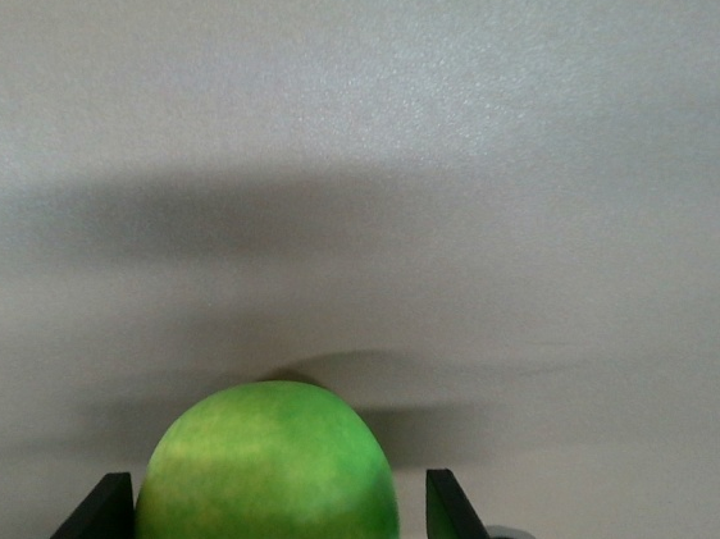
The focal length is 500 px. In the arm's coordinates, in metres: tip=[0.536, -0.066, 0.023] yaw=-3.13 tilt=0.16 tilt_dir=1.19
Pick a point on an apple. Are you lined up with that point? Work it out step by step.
Apple: pixel (268, 489)
Where the gripper would land: (280, 480)
Offset right in the image ~ 0.001 m
Offset up in the image ~ 0.020 m
Image right, in the arm's axes = (cos(yaw), sin(yaw)) = (cos(-3.13), sin(-3.13)) = (-1.000, -0.012)
Image up, in the arm's axes = (-sin(yaw), cos(yaw)) = (0.012, -1.000)
Move = offset right * image right + offset up * image up = 0.001 * (-1.000, -0.012) + 0.020 * (0.012, -1.000) = (-0.001, -0.020) m
Goal = tip + move = (0.536, -0.066) + (-0.001, -0.020) = (0.535, -0.086) m
Length of the move = sqrt((-0.001)**2 + (-0.020)**2) = 0.02002 m
Lined up (within 0.02 m)? 0.02002 >= 0.02, so no
